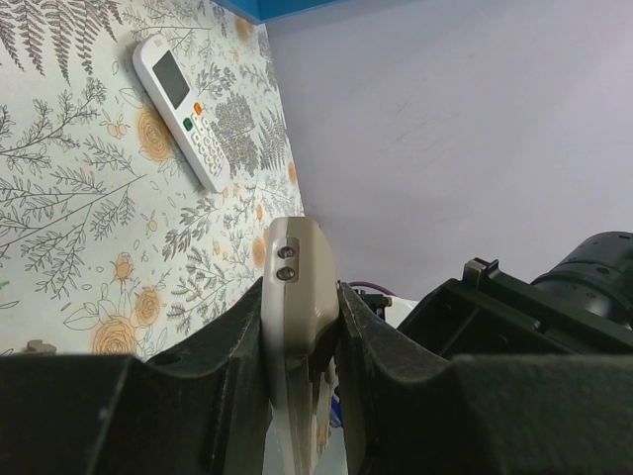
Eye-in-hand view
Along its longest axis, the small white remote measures 14 cm.
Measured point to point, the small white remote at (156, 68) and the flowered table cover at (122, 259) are 15 cm apart.
